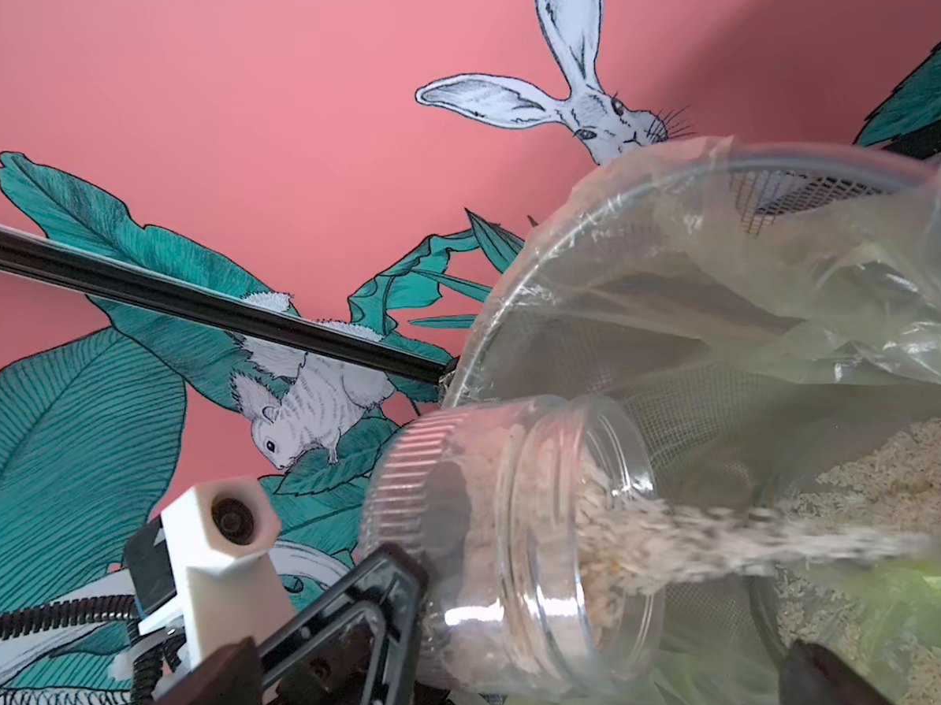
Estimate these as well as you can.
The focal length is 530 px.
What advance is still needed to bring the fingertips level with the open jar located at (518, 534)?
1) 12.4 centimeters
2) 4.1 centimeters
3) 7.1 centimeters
2
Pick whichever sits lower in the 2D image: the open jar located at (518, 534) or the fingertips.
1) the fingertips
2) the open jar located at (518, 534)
1
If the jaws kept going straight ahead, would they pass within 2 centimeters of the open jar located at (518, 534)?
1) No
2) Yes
2
